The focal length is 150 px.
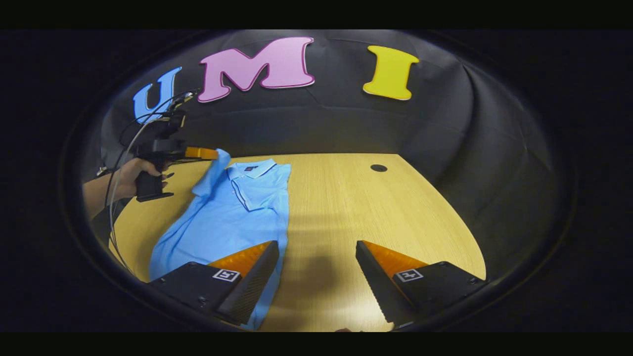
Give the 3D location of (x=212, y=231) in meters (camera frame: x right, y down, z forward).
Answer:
(-0.232, 0.105, 0.256)

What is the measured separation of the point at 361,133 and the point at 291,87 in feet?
1.033

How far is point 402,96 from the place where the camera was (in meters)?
0.334

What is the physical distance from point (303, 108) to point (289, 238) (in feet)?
1.412

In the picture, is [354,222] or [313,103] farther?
[313,103]

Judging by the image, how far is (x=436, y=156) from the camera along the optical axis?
455 mm

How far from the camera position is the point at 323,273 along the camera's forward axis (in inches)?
7.92

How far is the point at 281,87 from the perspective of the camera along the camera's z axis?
1.102ft

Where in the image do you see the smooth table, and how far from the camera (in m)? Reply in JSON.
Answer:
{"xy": [346, 207], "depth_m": 0.328}

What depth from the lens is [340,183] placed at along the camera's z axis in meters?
0.410

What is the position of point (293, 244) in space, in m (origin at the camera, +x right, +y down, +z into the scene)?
(-0.041, 0.111, 0.252)

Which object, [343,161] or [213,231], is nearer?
[213,231]

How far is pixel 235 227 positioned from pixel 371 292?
0.296 meters

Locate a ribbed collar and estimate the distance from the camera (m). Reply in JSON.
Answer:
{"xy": [257, 168], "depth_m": 0.476}

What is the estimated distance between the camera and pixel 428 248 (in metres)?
0.211

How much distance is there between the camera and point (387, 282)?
0.068 metres

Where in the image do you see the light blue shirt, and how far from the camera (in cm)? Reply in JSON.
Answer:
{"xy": [233, 213], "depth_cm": 31.0}

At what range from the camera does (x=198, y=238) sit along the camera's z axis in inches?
9.09

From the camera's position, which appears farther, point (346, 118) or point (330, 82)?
point (346, 118)

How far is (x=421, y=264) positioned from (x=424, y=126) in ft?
2.007
